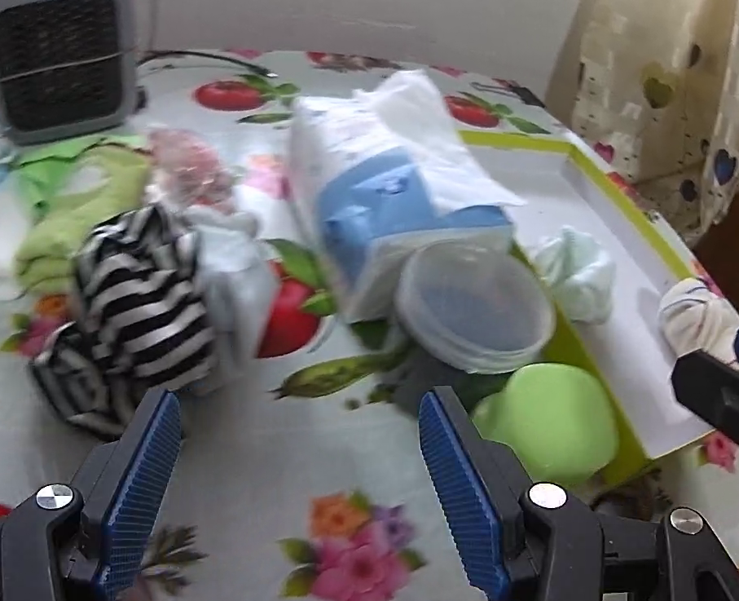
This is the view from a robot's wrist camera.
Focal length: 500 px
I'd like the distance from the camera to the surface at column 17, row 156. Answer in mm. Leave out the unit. 246
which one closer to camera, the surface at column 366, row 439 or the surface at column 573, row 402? surface at column 573, row 402
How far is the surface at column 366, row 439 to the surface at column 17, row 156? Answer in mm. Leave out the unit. 264
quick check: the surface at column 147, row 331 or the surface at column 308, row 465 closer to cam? surface at column 147, row 331
